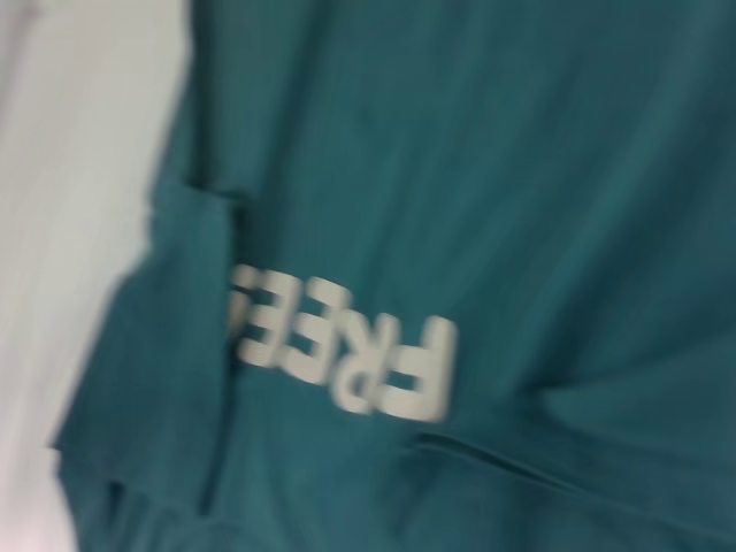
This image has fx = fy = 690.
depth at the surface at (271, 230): 0.41 meters
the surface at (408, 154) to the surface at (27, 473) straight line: 0.42 meters
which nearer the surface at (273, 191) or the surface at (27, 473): the surface at (273, 191)
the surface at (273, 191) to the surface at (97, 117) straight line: 0.28 meters
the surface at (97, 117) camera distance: 0.61 meters
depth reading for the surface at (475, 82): 0.33 meters
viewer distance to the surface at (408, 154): 0.35 meters
